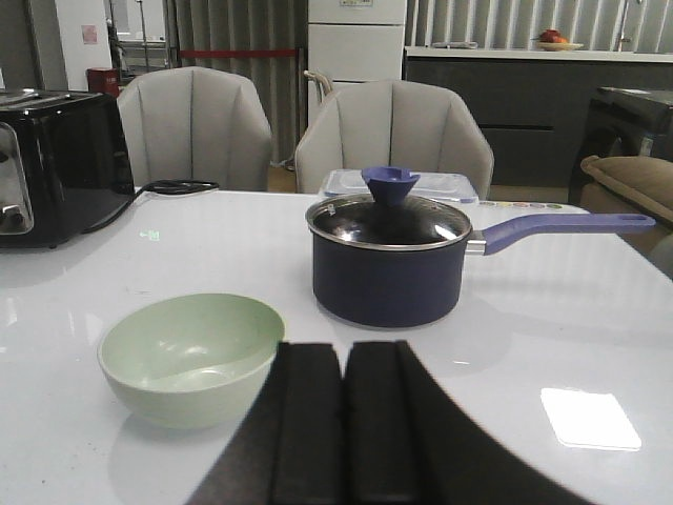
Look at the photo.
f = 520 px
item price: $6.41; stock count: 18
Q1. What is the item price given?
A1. The item price is $6.41.

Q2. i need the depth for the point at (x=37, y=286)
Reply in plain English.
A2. Approximately 58.1 cm.

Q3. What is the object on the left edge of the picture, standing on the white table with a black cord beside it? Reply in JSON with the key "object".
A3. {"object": "toaster"}

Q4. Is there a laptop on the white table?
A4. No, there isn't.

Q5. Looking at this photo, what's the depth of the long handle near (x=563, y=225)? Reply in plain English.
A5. 51.5 cm, roughly.

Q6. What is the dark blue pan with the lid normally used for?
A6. It is normally used for cooking food on a stove.

